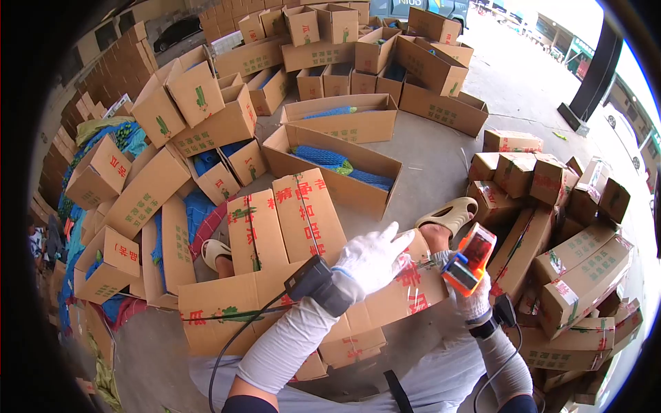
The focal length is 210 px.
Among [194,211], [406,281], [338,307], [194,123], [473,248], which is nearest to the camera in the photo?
[338,307]

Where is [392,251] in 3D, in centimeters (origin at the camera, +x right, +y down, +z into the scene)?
(7.4, 7.0, 35.3)

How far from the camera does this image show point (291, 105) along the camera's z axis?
92.4cm

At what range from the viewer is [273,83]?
3.424ft

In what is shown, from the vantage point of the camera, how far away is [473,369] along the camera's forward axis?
0.35 metres

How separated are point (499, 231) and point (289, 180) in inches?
31.43

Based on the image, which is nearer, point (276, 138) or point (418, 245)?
point (418, 245)

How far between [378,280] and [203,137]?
0.84 meters

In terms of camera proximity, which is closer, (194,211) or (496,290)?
(496,290)

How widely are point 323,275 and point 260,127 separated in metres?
1.09

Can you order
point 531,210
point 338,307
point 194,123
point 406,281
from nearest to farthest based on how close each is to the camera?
1. point 338,307
2. point 406,281
3. point 194,123
4. point 531,210

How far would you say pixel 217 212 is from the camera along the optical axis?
31.22 inches

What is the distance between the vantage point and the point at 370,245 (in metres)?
0.34

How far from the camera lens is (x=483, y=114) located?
3.041 feet

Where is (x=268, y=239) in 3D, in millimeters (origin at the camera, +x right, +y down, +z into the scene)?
(-207, 74, 513)

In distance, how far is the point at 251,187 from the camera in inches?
34.70

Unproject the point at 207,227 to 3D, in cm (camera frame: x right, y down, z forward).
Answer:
(-60.6, 7.4, 75.6)

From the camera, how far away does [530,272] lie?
1.763ft

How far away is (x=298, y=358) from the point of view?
240mm

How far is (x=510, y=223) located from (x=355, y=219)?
0.64 m

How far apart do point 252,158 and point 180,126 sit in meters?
0.36

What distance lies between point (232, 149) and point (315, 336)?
0.85 m

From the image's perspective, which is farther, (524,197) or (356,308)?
(524,197)
